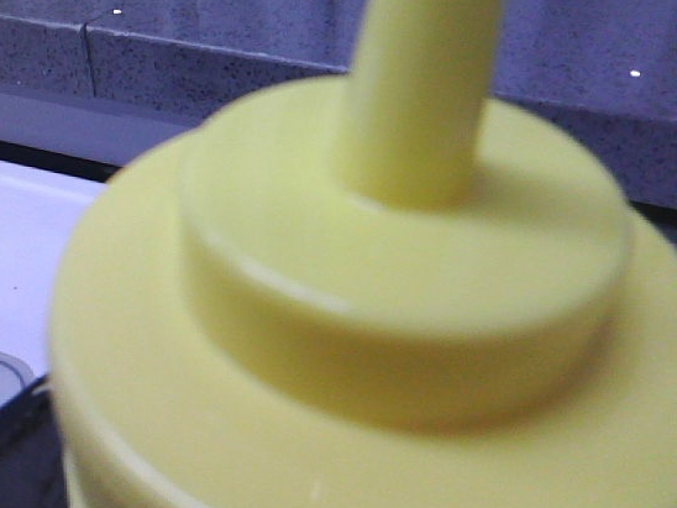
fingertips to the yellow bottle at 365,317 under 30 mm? no
